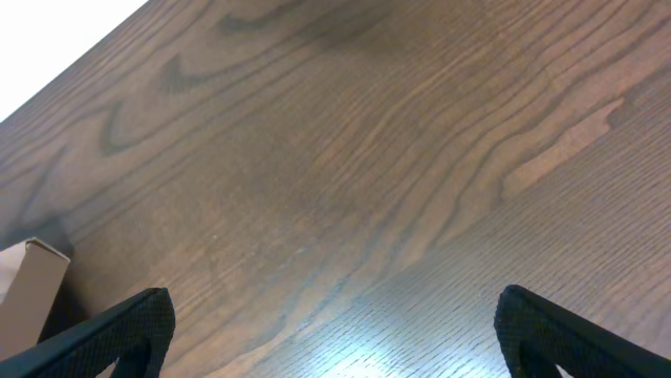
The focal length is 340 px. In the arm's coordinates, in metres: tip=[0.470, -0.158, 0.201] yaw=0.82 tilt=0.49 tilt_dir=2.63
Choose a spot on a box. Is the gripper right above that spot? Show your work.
Box: at (34, 264)
Where the gripper would land: (363, 238)
Error right in the picture ≈ -0.291 m
Error up in the picture ≈ -0.025 m
Picture right, in the arm's axes = (cos(yaw), sin(yaw)) = (cos(0.82), sin(0.82)) = (0.682, 0.731)
Picture up, in the arm's axes = (-sin(yaw), cos(yaw)) = (-0.731, 0.682)
Move = error right * picture right + error up * picture up = -0.291 * (0.682, 0.731) + (-0.025) * (-0.731, 0.682) = (-0.180, -0.230) m
New position = tip + move = (0.470, -0.158) + (-0.180, -0.230) = (0.290, -0.388) m
Distance to move = sqrt((-0.180)^2 + (-0.230)^2) = 0.292 m
Lined up (within 0.02 m)? 0.292 >= 0.02, so no
